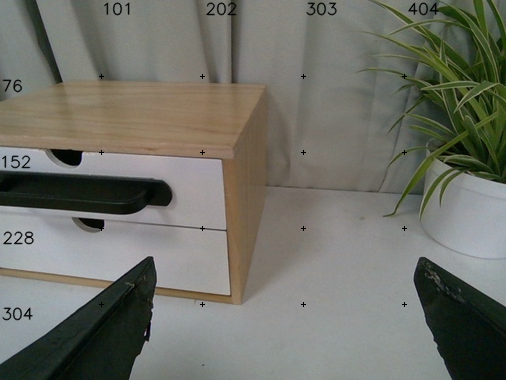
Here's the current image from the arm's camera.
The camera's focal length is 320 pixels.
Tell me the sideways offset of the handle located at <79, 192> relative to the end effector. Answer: Left by 0.180 meters
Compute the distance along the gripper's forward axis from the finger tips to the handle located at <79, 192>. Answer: Approx. 0.191 meters
